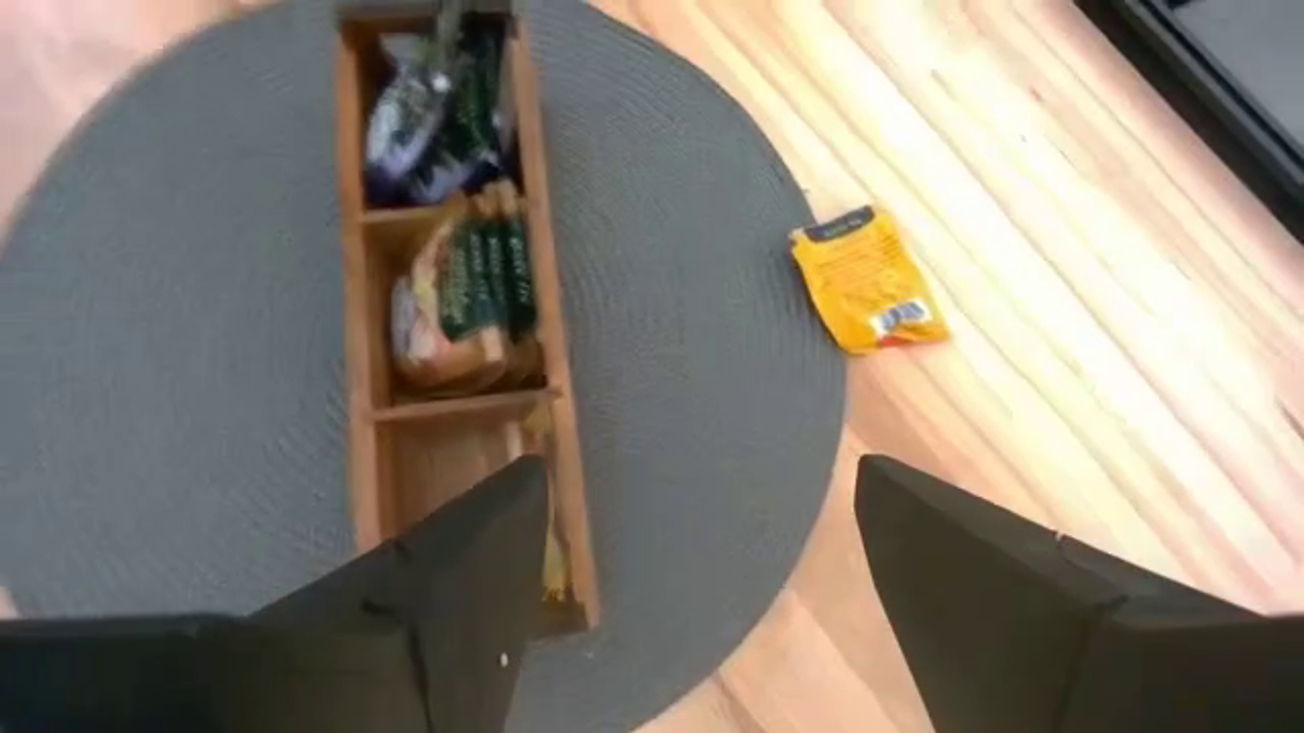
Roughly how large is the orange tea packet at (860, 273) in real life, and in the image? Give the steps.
Real size ~ 6.6 cm
Endpoints: (835, 220), (895, 345)
Size in the image = sqrt((895 - 835)**2 + (345 - 220)**2) = 139 px
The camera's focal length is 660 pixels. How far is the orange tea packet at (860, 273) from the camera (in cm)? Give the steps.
Depth = focal length * real size / size in the image = 660 * 6.6 / 139 = 31.3 cm
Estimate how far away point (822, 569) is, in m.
0.289
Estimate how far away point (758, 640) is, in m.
0.279
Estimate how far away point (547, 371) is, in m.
0.237
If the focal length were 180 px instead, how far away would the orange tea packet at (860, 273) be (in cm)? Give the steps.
Depth = focal length * real size / size in the image = 180 * 6.6 / 139 = 8.5 cm
